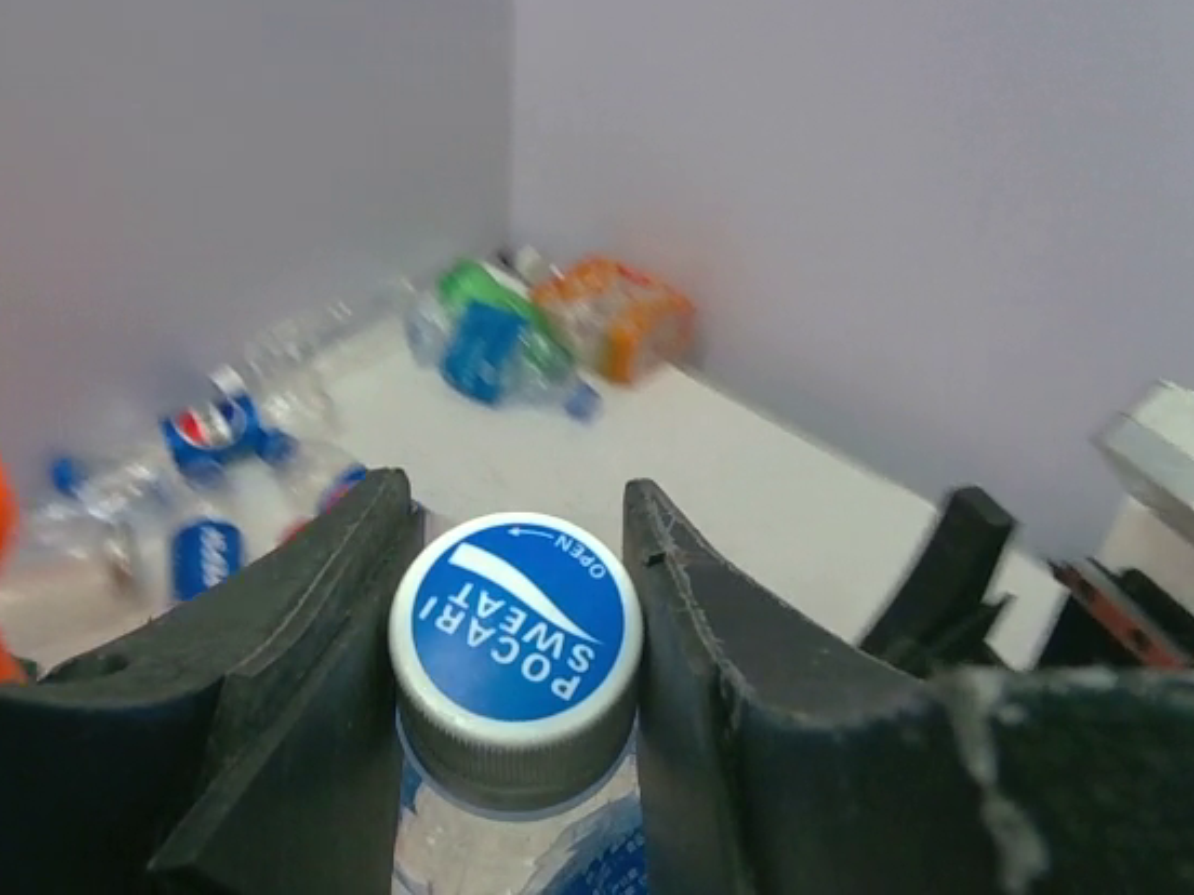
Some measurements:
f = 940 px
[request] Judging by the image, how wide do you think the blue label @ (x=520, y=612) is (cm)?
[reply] 2.3 centimetres.
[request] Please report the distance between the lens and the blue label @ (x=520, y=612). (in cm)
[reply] 10.2 centimetres.
